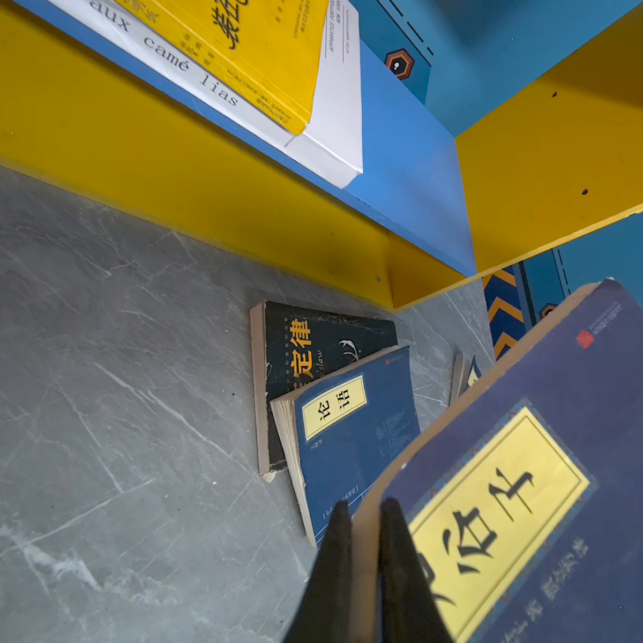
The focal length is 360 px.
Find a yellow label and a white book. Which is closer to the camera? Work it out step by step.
Yellow label: at (485, 523), depth ≈ 9.7 cm
White book: at (324, 148), depth ≈ 24.9 cm
Depths: 9.7 < 24.9
Answer: yellow label
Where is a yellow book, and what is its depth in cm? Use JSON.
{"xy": [253, 41], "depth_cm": 20.3}
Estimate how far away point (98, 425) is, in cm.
25.2
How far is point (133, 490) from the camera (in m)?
0.257
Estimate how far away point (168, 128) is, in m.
0.340
